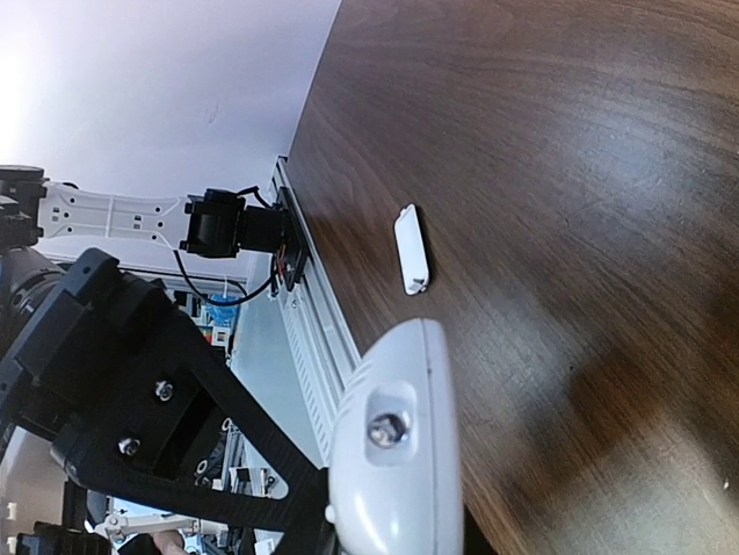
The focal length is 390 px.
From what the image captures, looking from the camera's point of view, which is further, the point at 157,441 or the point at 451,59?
the point at 451,59

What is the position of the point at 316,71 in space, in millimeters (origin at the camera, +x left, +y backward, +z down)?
(85, -563, -326)

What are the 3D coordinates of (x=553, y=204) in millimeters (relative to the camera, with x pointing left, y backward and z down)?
(-85, -165, -33)

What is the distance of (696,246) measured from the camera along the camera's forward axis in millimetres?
104

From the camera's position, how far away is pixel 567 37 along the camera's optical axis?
0.156m

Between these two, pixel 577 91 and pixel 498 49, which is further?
pixel 498 49

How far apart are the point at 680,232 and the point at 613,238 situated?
0.030 m

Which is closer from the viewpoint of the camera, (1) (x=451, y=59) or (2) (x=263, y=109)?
(1) (x=451, y=59)

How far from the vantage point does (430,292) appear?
247mm

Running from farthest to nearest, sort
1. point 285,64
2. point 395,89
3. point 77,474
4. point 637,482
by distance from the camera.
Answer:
point 285,64
point 395,89
point 637,482
point 77,474

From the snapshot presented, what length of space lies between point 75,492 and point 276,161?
2.160ft

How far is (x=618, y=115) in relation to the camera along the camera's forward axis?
0.134 metres

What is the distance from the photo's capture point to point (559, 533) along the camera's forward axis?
5.30 inches

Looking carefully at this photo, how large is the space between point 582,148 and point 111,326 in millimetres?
194

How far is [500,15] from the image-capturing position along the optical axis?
20.0 cm

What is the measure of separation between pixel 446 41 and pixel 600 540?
1.035ft

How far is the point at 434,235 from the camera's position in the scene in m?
0.248

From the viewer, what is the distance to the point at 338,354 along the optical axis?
0.363m

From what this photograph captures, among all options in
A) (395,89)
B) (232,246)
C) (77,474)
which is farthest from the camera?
(232,246)

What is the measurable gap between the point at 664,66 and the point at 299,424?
18.19 inches

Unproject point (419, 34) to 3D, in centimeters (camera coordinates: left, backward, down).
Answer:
(-4.2, -28.9, -20.6)

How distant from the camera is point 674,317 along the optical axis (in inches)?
4.31

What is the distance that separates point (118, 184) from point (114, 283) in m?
0.670
